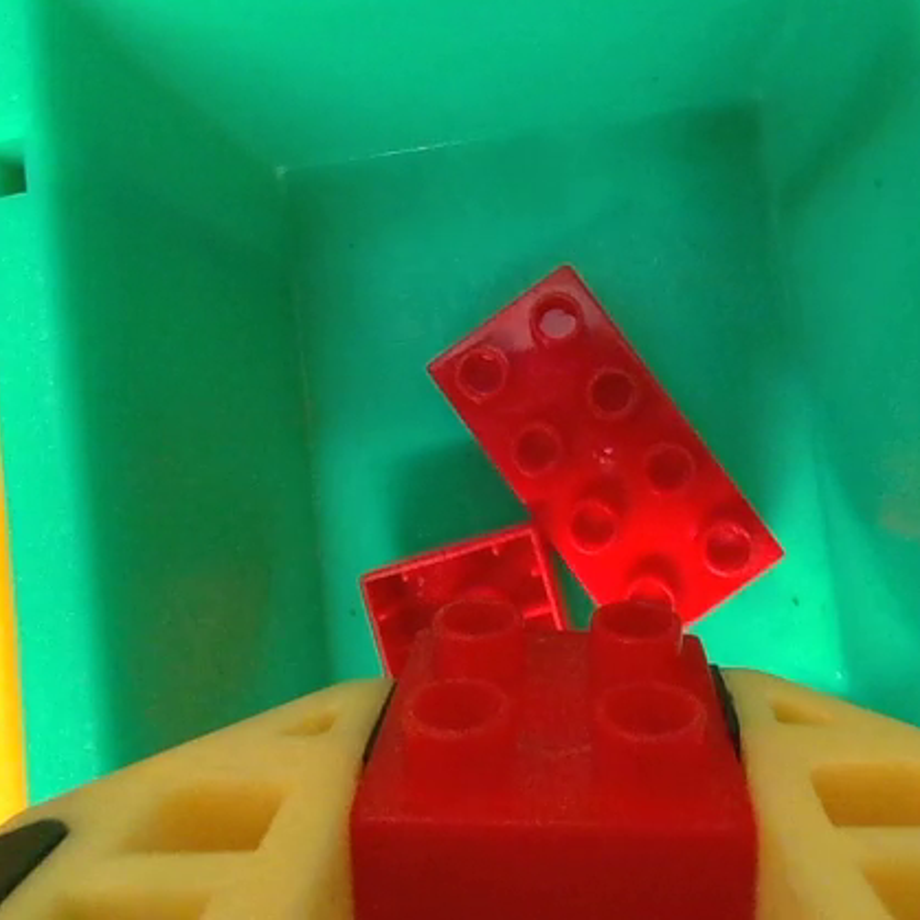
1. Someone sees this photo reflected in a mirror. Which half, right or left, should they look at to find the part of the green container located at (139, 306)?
right
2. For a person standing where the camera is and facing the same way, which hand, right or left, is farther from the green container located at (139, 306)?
right
